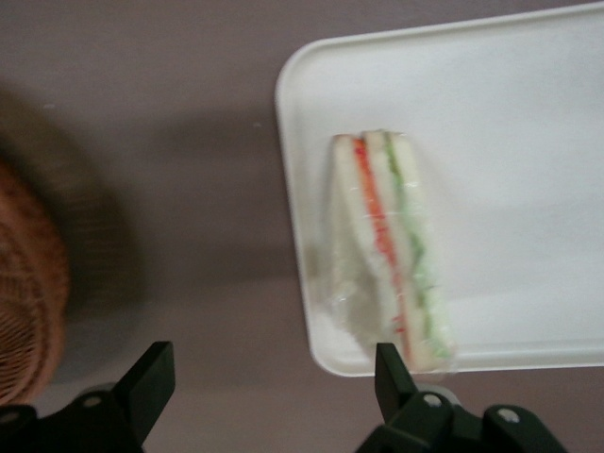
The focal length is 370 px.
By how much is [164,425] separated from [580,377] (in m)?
0.40

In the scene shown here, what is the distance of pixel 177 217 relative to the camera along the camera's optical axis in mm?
285

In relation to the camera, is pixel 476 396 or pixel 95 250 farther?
pixel 476 396

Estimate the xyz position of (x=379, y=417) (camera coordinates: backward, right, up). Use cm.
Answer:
(-35.8, 7.4, -18.3)

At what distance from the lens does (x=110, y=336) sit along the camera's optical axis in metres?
0.34

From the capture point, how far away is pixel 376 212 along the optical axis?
0.746 ft

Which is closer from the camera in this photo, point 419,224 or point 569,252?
point 419,224

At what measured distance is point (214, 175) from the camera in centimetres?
27.0

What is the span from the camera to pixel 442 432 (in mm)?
93

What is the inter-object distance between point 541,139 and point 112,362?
15.90 inches

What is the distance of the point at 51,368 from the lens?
0.28 m

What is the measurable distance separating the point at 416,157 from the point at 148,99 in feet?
0.62

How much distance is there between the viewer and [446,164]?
254 millimetres

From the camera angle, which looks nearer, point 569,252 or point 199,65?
point 199,65

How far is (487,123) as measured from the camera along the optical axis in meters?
0.24

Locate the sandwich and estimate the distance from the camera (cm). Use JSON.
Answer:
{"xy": [389, 246], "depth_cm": 21.9}

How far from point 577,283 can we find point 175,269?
32.0 cm

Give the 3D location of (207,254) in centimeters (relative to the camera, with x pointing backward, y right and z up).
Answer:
(-29.6, -7.9, -1.8)
